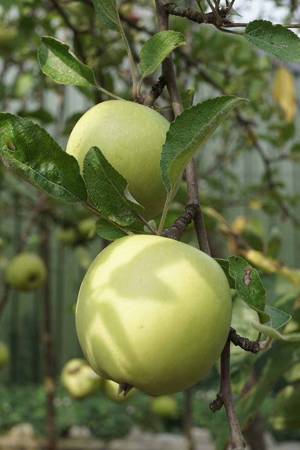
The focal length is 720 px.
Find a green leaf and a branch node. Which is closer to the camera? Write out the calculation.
Green leaf: pixel (192, 135), depth ≈ 36.3 cm
Branch node: pixel (154, 92), depth ≈ 43.3 cm
Comparison: 36.3 < 43.3
Closer: green leaf
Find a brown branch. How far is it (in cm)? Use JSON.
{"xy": [181, 223], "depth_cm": 36.9}
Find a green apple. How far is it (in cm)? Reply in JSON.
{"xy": [153, 313], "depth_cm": 34.0}
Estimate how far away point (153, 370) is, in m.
0.34
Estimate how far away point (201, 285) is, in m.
0.35
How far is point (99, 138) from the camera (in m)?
0.41
